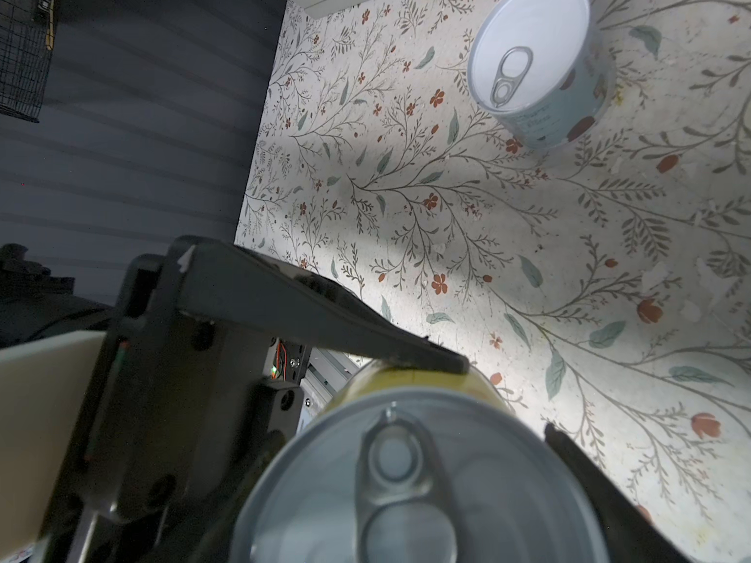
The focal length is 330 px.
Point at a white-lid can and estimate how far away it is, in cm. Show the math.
Pixel: (541, 71)
Edge pixels: (492, 10), (604, 111)
Size in pixels = sqrt((604 - 492)**2 + (111 - 10)**2) = 151 px
Physical size ~ 9.2 cm
Distance from the camera = focal length * physical size / size in pixels = 330 * 9.2 / 151 = 20.1 cm
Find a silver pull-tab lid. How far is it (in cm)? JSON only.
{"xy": [505, 85], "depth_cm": 19.8}
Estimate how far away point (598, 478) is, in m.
0.072
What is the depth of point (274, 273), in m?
0.090
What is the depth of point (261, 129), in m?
0.620
